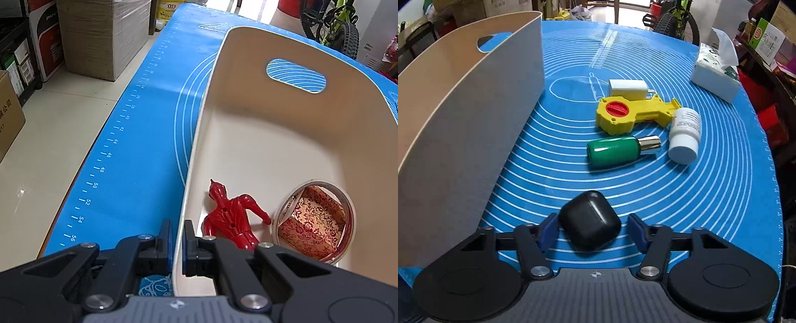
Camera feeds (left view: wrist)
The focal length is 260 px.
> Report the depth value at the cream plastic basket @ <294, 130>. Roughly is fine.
34 cm
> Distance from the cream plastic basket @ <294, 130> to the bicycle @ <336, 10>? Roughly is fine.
89 cm
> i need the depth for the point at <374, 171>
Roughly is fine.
25 cm
